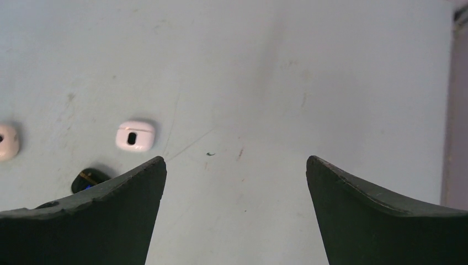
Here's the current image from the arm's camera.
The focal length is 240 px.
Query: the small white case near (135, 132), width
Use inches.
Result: ~2.1 in.
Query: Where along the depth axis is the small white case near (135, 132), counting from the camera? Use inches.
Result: ~13.3 in.
